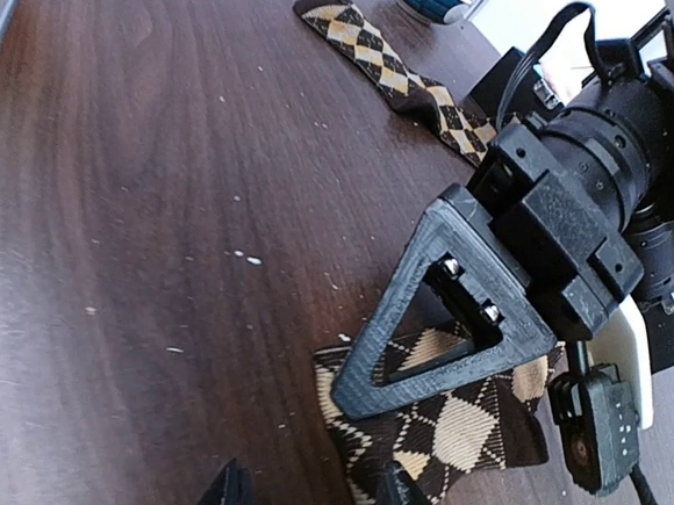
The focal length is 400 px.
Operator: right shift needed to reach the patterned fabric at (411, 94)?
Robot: yes
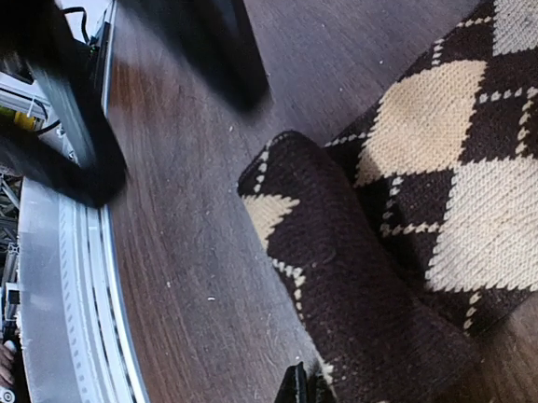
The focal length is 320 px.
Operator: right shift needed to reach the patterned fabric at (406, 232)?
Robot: yes
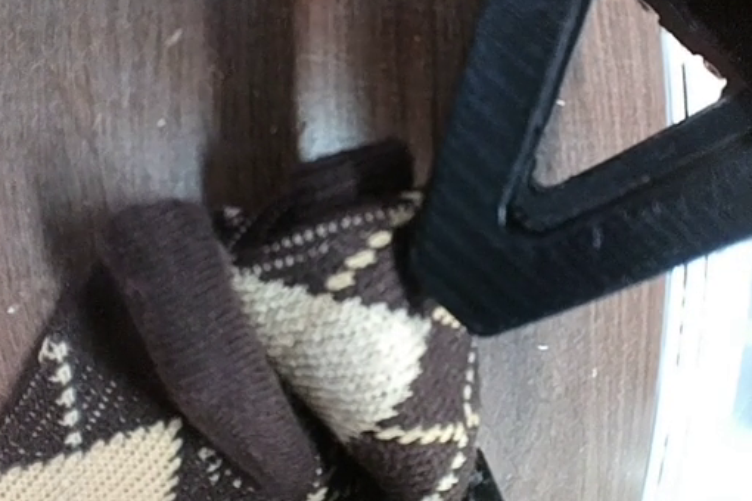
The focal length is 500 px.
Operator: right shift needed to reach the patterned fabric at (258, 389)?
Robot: no
